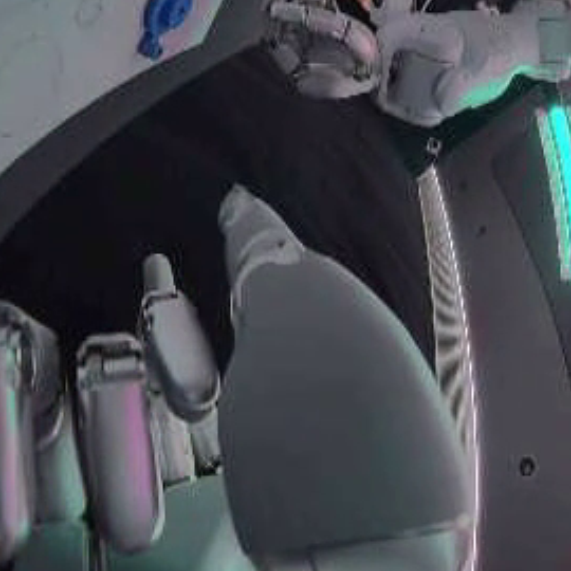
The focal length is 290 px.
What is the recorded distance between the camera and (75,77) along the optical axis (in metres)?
0.164

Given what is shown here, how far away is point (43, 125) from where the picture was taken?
0.526ft

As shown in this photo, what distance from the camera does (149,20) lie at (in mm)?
197

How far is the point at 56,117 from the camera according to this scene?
0.560 ft

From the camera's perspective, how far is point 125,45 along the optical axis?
201mm

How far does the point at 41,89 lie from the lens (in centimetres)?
13.6

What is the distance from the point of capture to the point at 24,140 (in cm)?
14.6

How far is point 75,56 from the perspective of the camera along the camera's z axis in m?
0.149

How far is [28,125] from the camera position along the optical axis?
0.467 ft
